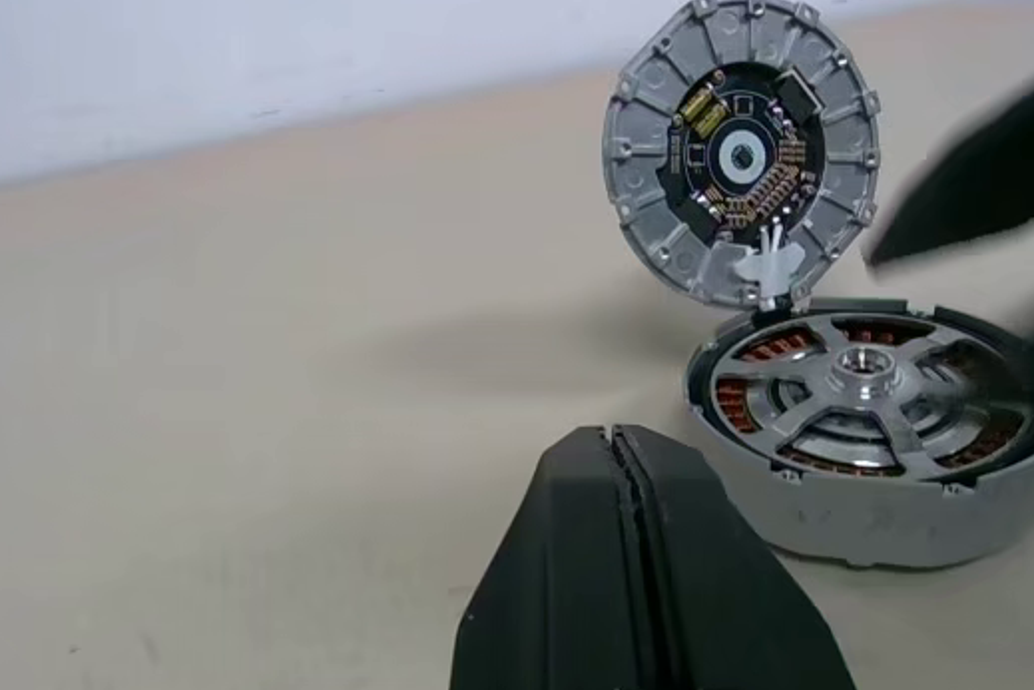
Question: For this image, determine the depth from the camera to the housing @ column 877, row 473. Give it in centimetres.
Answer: 18.2 cm

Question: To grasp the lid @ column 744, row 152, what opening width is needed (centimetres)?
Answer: 8.8 cm

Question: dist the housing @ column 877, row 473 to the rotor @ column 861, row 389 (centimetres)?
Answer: 3.5 cm

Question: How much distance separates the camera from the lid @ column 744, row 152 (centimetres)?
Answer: 23.4 cm

